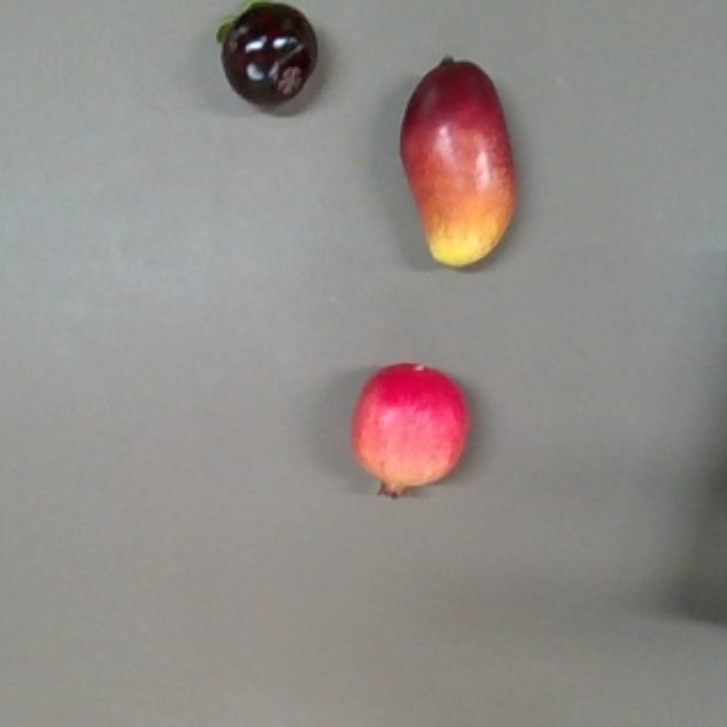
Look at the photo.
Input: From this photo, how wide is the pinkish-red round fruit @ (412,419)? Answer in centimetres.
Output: Approx. 7.2 cm
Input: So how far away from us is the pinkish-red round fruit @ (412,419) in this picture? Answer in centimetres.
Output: Approx. 55.0 cm
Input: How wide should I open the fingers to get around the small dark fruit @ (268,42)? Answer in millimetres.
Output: Approx. 60 mm
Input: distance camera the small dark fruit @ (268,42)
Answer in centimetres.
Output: Approx. 54.7 cm
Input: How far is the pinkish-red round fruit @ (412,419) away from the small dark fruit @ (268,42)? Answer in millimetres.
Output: Approx. 249 mm
